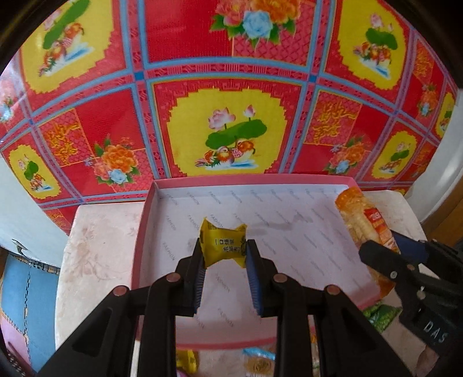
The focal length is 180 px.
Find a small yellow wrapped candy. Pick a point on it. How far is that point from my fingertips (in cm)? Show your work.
Where the fingertips would meet: at (224, 244), depth ≈ 13.1 cm
Small yellow wrapped candy: at (224, 242), depth ≈ 10.8 cm
Ahead = object depth - fingertip depth = 10.8 - 13.1 = -2.3 cm
Right of the fingertips ≈ 0.0 cm
Down from the fingertips ≈ -0.7 cm
Straight-line distance = sqrt(ahead^2 + right^2 + down^2) = sqrt((-2.3)^2 + 0.0^2 + (-0.7)^2) = 2.4 cm
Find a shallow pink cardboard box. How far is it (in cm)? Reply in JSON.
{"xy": [144, 228], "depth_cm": 16.7}
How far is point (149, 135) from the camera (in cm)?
15.1
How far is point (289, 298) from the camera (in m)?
0.062
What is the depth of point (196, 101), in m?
0.133
